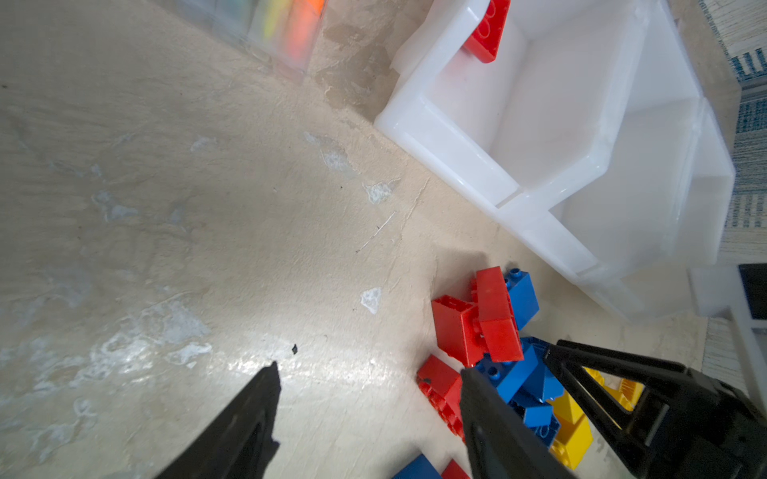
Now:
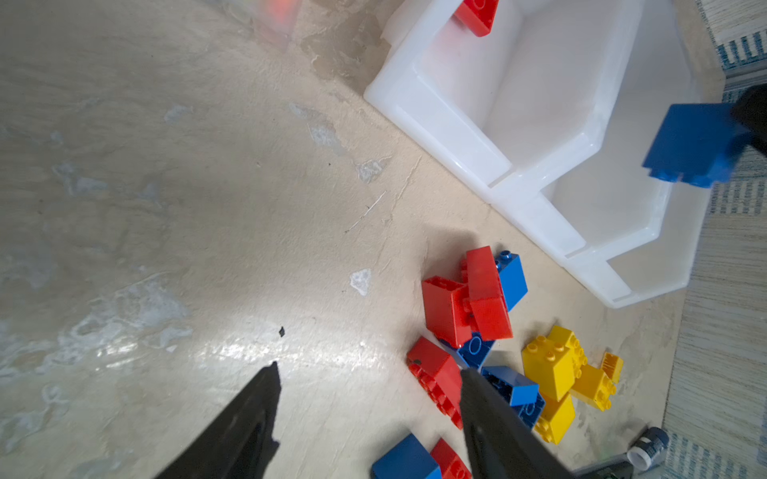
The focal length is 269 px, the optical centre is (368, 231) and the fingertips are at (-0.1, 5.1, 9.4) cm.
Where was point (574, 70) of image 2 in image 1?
[578, 94]
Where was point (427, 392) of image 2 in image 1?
[437, 411]
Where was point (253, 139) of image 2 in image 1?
[270, 165]
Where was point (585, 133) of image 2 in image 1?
[591, 156]
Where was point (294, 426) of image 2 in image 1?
[306, 444]
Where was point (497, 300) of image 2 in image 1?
[507, 321]
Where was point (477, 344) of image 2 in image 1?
[488, 365]
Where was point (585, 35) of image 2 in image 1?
[589, 60]
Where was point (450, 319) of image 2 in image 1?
[461, 339]
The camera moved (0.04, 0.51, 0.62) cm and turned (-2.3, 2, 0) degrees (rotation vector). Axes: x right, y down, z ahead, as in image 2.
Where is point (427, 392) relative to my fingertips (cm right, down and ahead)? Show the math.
In image 1: (437, 411)
Lens distortion: small
Without the rotation = (437, 411) rotated by (2.3, -2, 0) degrees = (425, 394)
Parallax in x = 425 - 427 = -2 px, too small to triangulate
Depth ~ 20.6 cm
Right of the camera ~ 4.6 cm
Down from the camera ~ 11.6 cm
From the fingertips = (right, down, depth) - fingertips = (4.6, 11.6, 20.6) - (-0.1, 5.1, 9.4) = (4.7, 6.5, 11.2) cm
Between the fingers? no
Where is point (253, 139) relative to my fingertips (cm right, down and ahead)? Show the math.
In image 1: (270, 165)
Lens distortion: small, but non-square pixels can throw off triangulation
Depth ~ 14.6 cm
Right of the camera ~ -6.2 cm
Down from the camera ~ -4.7 cm
From the fingertips = (right, down, depth) - fingertips = (-6.2, -4.7, 14.6) - (-0.1, 5.1, 9.4) = (-6.1, -9.8, 5.2) cm
Between the fingers? no
